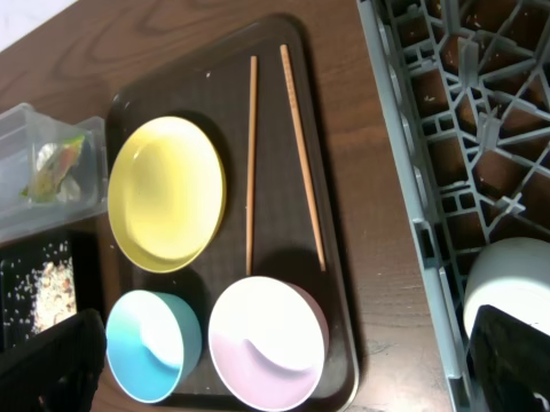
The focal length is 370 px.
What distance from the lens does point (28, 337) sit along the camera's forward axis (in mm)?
585

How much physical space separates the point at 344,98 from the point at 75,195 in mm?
366

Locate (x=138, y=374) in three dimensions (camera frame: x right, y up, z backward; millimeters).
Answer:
(-160, -198, -437)

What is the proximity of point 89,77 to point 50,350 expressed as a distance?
0.580 meters

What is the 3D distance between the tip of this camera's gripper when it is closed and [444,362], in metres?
0.171

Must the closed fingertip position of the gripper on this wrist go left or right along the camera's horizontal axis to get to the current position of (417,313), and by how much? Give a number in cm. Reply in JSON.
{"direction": "right", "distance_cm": 12.3}

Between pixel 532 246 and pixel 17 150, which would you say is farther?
pixel 17 150

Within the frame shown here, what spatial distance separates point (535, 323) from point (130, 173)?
45.4 cm

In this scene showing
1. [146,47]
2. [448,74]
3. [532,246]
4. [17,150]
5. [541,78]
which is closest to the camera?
[532,246]

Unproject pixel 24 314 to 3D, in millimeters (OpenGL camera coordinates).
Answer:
(-399, -173, -594)

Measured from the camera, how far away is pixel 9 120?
48.9 cm

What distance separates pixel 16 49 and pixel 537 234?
82.0cm

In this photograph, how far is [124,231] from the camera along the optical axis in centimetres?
48.4

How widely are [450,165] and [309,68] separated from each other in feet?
0.569

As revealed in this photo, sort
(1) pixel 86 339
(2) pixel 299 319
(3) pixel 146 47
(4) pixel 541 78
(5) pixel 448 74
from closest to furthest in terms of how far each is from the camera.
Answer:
(1) pixel 86 339
(4) pixel 541 78
(5) pixel 448 74
(2) pixel 299 319
(3) pixel 146 47

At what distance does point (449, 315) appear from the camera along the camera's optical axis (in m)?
0.223

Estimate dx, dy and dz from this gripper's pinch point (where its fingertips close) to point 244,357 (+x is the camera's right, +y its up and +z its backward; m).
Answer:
(-0.032, -0.121, -0.285)

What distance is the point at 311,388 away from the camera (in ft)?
1.023

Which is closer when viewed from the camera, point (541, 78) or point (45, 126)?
point (541, 78)

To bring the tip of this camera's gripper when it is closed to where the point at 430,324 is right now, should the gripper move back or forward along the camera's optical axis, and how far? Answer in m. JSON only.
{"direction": "forward", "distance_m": 0.221}

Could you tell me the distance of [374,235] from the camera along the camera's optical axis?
1.125 feet

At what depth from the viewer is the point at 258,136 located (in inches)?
16.00

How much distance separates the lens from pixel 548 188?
27.2 centimetres

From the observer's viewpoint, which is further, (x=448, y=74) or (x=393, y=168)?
(x=393, y=168)

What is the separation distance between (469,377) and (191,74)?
0.415m

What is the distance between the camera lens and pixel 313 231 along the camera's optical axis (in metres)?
0.370

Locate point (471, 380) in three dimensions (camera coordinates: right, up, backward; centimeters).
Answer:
(12.1, -10.7, -22.5)
